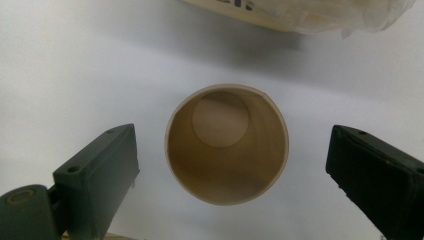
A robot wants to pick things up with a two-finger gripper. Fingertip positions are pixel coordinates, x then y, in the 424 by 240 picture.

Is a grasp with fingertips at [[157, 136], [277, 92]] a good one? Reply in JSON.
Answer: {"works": true}

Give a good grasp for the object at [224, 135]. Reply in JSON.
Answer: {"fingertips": [[162, 147], [286, 120]]}

